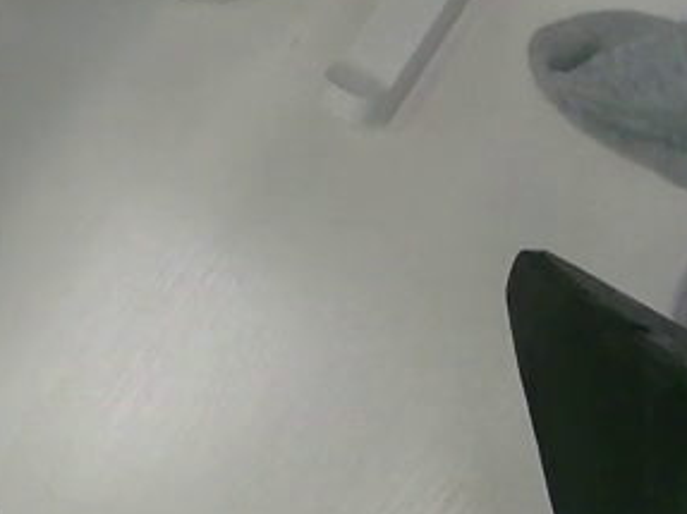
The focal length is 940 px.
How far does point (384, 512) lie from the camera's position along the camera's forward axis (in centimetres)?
39.9

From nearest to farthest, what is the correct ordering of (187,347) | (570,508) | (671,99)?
1. (570,508)
2. (671,99)
3. (187,347)

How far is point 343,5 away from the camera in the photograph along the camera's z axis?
451mm

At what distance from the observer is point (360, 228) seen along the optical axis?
426mm

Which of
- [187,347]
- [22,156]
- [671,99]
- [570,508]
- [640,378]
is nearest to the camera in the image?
[640,378]

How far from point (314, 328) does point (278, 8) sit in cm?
16.1

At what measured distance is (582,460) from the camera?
0.128 m

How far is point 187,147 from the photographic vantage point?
458mm

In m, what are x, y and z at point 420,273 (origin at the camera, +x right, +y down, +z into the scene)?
(0.032, 0.006, 0.415)

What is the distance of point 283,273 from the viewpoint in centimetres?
43.2

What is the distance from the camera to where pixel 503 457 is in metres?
0.391

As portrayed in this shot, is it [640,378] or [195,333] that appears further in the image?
[195,333]

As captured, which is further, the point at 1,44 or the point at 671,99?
the point at 1,44

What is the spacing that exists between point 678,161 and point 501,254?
0.261ft

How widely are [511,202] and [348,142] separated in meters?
0.079

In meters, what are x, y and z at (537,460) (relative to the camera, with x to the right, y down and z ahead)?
(0.075, 0.078, 0.388)

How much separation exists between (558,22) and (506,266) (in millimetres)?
111

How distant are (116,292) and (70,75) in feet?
0.411

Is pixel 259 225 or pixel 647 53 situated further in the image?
pixel 259 225

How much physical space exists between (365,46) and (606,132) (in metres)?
0.111

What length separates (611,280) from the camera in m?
0.394

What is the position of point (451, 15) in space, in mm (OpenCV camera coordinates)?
(49, -111, 426)

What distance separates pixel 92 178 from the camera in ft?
1.542
